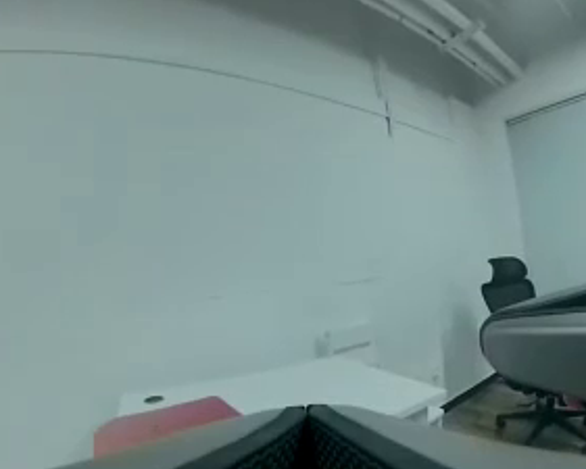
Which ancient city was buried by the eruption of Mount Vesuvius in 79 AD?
Pompeii was buried by that eruption, along with nearby towns such as Herculaneum.
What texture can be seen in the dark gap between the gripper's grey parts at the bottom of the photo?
It has a fine, dark, mesh-like or dotted texture.
Nearer to camera: the point at (493, 174), or the spot located at (336, 390)?
The spot located at (336, 390) is the nearer one.
Checking: how far is the point at (40, 115) from my camera right now? Give it in meters.
Somewhere near 0.98 m.
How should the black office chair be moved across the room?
Hold it by its backrest and roll it gently on its base, keeping it clear of the nearby furniture.
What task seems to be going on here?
No clear task can be made out, as the gripper is just facing a mostly bare wall in an office-like room and isn't visibly holding anything.
How far into the scene is the point at (457, 42), counting from the camera? Give it in meters.
1.90 m or so.
